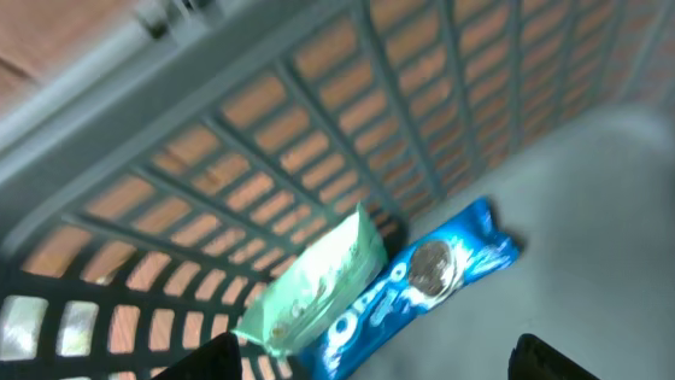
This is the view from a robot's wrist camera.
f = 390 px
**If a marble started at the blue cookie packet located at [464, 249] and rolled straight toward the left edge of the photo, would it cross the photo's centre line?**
yes

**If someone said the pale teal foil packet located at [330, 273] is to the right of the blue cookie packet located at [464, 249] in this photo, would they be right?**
no

